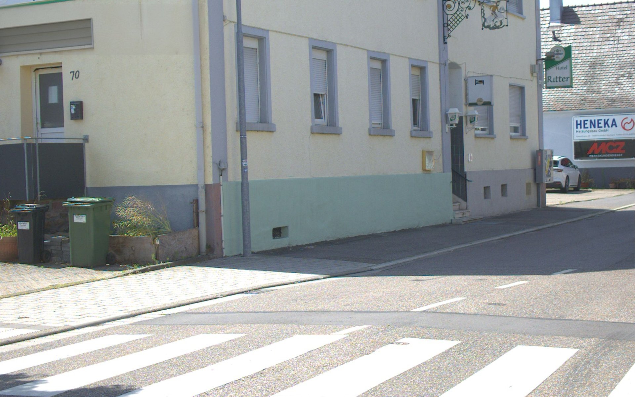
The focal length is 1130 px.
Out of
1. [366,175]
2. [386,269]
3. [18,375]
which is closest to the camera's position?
[18,375]

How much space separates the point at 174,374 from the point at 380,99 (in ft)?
53.9

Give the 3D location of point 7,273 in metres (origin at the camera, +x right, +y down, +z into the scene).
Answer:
(-4.63, 1.18, 17.03)

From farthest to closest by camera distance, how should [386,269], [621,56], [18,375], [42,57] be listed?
[621,56], [42,57], [386,269], [18,375]

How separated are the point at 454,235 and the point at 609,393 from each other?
16480mm

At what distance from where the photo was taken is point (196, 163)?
61.5 feet

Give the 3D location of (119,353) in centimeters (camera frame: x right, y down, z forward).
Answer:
(-169, 136, 974)

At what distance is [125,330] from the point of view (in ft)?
37.9

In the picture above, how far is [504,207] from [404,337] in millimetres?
21963

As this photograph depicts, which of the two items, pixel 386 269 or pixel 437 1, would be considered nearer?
pixel 386 269

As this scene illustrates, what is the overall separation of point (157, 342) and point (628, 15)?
50601 mm

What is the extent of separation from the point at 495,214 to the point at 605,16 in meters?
29.9

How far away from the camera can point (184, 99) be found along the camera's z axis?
18.8 m

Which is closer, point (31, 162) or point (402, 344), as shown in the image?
point (402, 344)

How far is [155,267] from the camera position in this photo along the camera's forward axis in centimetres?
1696

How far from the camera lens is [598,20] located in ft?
188

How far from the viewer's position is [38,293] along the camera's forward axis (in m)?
14.7

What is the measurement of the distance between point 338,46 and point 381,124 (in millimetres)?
2673

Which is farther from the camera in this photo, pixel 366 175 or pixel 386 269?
pixel 366 175

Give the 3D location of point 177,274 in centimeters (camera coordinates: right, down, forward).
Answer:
(-201, 116, 1652)

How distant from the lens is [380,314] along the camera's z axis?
11.6 meters

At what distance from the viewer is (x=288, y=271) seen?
16890 mm

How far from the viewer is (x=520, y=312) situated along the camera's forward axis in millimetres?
11473
